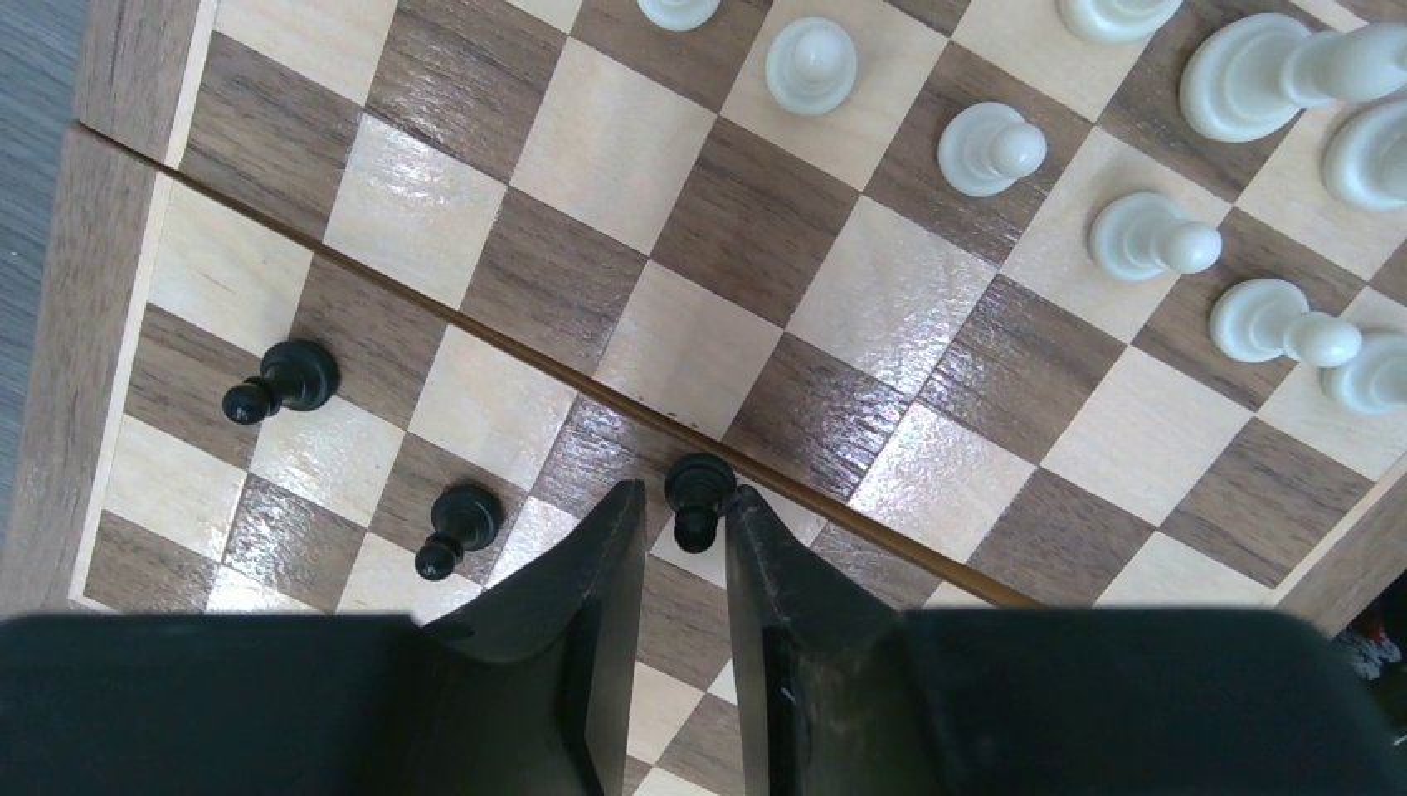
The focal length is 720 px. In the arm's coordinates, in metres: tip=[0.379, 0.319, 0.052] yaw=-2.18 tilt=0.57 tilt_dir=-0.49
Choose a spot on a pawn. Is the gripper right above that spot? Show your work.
Pawn: pixel (699, 481)
Where the gripper would land: (680, 493)
Gap right in the image ~ 0.004 m
Gap up in the image ~ 0.001 m
Image right, in the arm's axes = (cos(yaw), sin(yaw)) = (cos(-2.18), sin(-2.18)) = (-0.572, -0.820)
Image up, in the arm's axes = (-sin(yaw), cos(yaw)) = (0.820, -0.572)
Move = gap right * image right + gap up * image up = 0.004 * (-0.572, -0.820) + 0.001 * (0.820, -0.572) = (-0.001, -0.004) m
Target = tip + move = (0.379, 0.319) + (-0.001, -0.004) = (0.378, 0.315) m
Length of the move = sqrt((-0.001)**2 + (-0.004)**2) = 0.004 m
Lined up (within 0.02 m)? 0.004 < 0.02, so yes
